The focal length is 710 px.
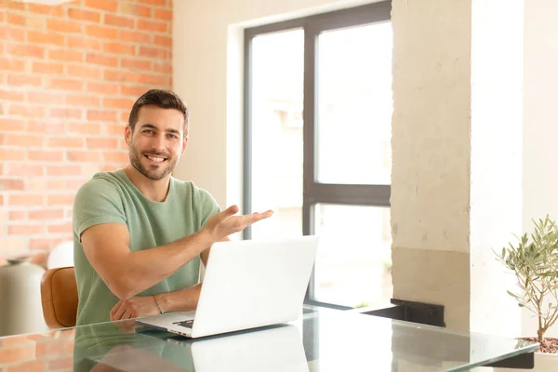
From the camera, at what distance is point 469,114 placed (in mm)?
2436

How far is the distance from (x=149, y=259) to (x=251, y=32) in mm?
2516

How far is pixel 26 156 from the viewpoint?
3924 mm

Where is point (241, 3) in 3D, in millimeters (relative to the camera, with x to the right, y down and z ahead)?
(-223, -1080, 4176)

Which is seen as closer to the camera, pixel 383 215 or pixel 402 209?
pixel 402 209

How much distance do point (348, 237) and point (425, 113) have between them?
158 cm

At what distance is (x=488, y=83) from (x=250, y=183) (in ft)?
6.73

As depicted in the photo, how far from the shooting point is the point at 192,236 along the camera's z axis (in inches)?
81.7

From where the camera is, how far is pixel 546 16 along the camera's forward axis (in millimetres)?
2828

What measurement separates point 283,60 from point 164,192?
76.2 inches

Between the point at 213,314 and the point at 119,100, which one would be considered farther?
the point at 119,100

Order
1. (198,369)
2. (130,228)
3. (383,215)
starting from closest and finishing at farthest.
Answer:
1. (198,369)
2. (130,228)
3. (383,215)

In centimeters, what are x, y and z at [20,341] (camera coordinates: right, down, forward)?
(-56, 34, 154)

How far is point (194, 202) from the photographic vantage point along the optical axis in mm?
2615

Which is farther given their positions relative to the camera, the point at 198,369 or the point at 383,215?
the point at 383,215

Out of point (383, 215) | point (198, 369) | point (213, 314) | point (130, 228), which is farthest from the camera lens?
point (383, 215)

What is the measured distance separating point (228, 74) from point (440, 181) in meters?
2.05

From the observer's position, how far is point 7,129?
3.86m

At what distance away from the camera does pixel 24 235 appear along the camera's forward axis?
12.9ft

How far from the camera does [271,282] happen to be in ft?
5.49

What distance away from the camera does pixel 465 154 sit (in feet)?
8.03

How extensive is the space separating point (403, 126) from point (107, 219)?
1.14 m

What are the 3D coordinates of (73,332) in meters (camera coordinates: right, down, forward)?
(-0.48, 0.34, 1.63)
